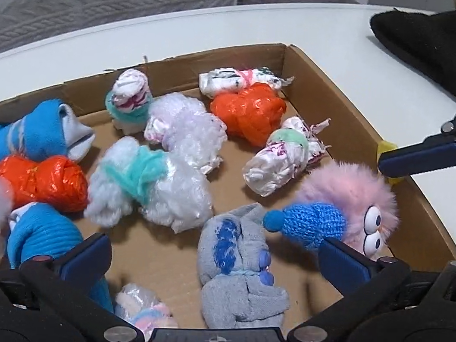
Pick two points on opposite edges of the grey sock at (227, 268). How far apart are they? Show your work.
Physical size ≈ 4.0 cm
Endpoints: (198, 271), (270, 265)
Apparent size = √((270 − 198)² + (271 − 265)²) = 72 px
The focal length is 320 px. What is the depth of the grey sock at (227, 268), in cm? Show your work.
Distance from the camera = focal length × physical size ÷ apparent size = 320 × 4.0 ÷ 72 = 17.8 cm
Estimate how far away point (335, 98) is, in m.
0.236
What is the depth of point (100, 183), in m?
0.196
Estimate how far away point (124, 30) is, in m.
0.371
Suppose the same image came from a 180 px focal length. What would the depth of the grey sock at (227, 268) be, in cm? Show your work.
Distance from the camera = focal length × physical size ÷ apparent size = 180 × 4.0 ÷ 72 = 10.0 cm
